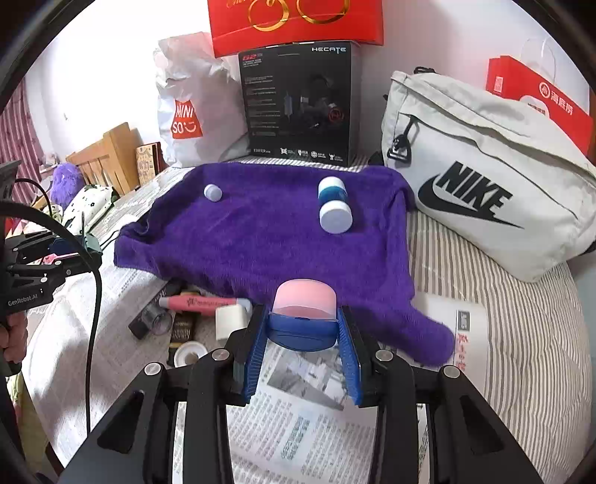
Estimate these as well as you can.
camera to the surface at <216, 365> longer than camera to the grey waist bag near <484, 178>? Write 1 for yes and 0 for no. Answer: 0
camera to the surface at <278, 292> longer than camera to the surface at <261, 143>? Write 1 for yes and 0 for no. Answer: 0
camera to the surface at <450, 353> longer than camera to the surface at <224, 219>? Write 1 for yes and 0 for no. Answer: 0
